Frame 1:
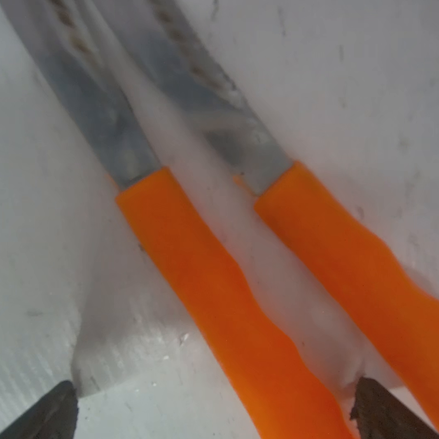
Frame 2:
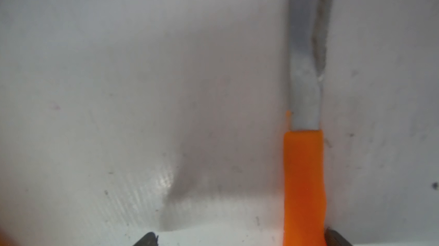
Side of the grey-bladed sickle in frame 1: left.
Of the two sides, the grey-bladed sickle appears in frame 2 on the right.
